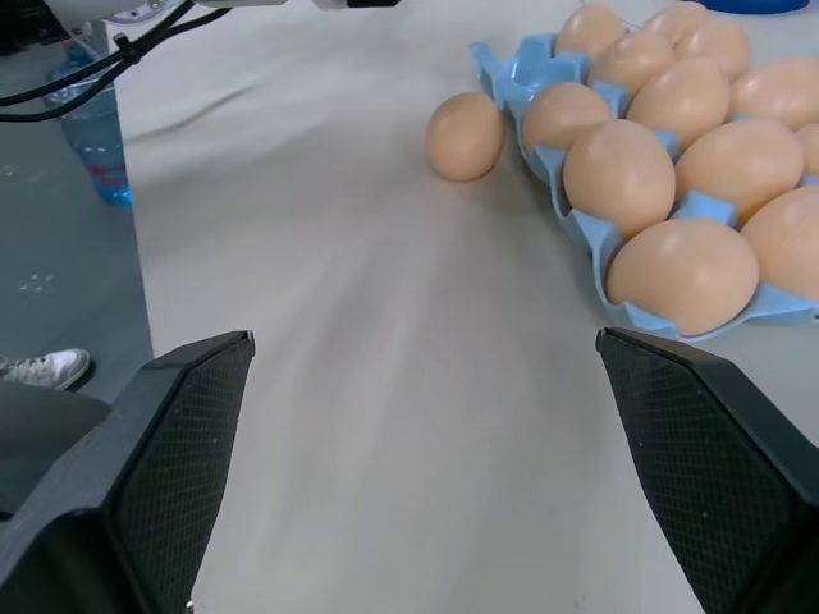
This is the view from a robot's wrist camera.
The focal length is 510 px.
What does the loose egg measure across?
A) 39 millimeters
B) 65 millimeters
A
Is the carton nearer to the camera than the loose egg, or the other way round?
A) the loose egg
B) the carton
B
